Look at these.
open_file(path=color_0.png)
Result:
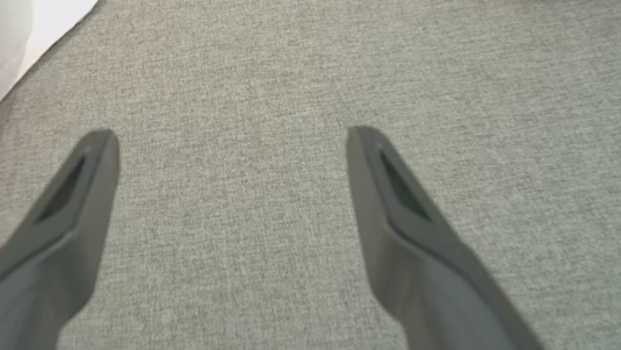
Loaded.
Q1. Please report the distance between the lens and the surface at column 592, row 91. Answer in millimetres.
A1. 224 mm.

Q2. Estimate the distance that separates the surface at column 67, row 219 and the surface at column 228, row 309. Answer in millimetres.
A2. 109 mm.

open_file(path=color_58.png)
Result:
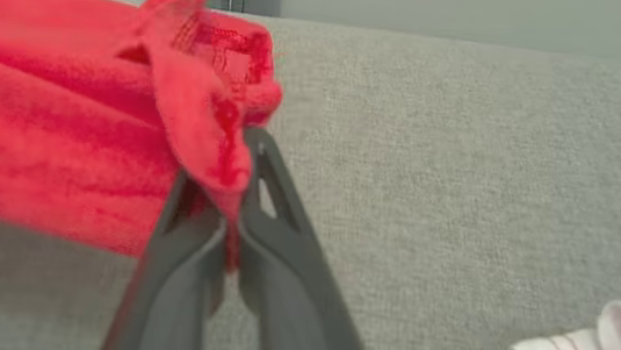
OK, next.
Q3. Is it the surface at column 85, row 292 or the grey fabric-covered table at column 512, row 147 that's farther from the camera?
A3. The grey fabric-covered table at column 512, row 147.

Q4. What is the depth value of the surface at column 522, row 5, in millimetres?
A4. 621 mm.

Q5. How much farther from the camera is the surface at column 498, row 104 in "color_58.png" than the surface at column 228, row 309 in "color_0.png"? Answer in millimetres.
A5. 124 mm.

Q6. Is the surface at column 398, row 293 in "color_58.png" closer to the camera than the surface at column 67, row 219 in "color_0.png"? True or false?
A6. False.

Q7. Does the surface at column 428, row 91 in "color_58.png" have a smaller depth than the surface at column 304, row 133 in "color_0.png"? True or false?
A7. False.

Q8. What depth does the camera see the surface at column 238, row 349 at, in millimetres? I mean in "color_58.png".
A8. 205 mm.

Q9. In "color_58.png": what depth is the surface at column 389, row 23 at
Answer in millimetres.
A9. 646 mm.

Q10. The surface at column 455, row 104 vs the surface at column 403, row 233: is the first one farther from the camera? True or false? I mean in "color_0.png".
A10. True.

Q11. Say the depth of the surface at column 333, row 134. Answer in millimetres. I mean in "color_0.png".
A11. 216 mm.

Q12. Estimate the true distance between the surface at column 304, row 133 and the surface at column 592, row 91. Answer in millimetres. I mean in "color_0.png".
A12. 105 mm.

